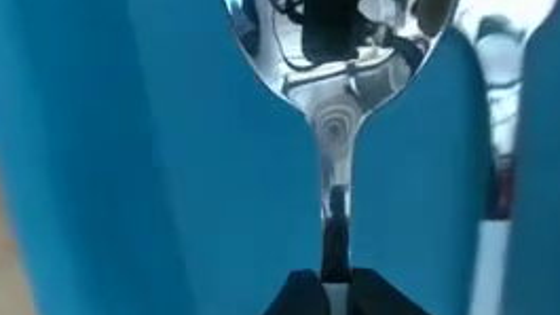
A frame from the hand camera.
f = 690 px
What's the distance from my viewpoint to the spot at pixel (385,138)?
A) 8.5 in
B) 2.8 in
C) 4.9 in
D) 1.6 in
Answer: C
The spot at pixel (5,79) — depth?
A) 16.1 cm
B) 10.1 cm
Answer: B
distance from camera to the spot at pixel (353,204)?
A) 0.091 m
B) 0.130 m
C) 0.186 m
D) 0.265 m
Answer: B
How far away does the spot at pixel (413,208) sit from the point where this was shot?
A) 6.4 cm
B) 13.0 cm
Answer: B
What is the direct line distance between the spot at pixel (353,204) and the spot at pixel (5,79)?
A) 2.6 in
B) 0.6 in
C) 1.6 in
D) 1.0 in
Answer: A
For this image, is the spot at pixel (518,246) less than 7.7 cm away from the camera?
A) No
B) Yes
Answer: A
